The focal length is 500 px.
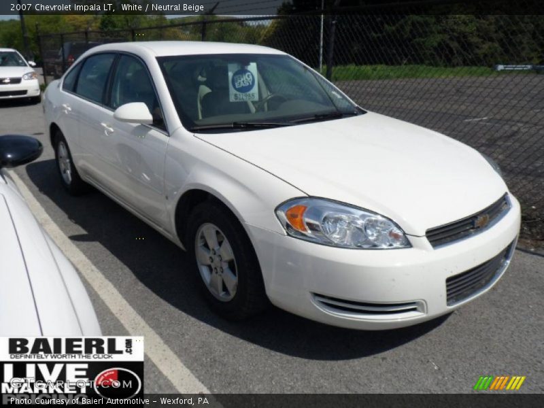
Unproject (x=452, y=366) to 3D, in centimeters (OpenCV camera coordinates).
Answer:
(97, 87, 271)

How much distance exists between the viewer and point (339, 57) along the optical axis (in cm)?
891

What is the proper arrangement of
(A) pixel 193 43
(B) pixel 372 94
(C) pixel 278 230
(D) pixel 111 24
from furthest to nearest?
(D) pixel 111 24 > (B) pixel 372 94 > (A) pixel 193 43 > (C) pixel 278 230

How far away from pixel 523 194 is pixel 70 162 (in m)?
4.78

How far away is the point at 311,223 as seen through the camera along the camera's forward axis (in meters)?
2.50

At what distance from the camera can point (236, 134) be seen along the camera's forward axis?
3.23m

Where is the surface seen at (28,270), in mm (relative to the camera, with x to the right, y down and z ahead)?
(-802, 218, 1661)

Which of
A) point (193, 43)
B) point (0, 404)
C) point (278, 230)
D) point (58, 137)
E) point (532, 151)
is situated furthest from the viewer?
point (532, 151)

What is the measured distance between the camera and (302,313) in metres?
2.63

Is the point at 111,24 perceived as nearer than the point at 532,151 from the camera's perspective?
No

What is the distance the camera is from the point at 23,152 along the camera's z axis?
271 cm

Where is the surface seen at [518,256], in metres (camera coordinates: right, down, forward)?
(2.00, 0.42, 4.09)

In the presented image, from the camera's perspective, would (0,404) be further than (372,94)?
No

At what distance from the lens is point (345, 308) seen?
2539 millimetres

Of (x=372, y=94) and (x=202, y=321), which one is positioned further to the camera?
(x=372, y=94)

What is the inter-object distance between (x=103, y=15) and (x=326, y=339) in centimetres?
4255

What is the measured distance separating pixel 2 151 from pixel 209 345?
60.6 inches

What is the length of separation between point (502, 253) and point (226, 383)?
67.5 inches

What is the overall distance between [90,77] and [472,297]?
3.83m

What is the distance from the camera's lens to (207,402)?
96.2 inches

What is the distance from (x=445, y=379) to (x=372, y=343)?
45 centimetres

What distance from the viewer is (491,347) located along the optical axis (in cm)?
288

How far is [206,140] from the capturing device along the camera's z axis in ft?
10.3
